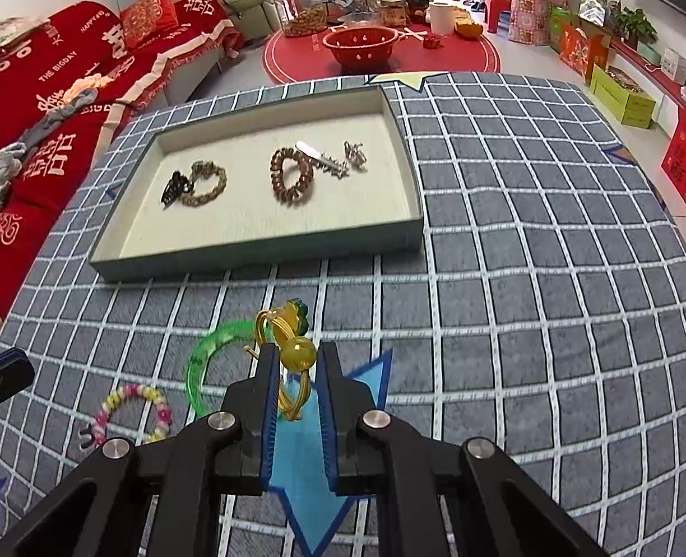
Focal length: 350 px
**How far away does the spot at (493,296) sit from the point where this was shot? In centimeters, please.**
About 22.8 centimetres from the camera.

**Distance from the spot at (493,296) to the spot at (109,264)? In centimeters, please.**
Roughly 31.5 centimetres.

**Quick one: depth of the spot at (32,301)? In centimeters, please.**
Its depth is about 28.9 centimetres.

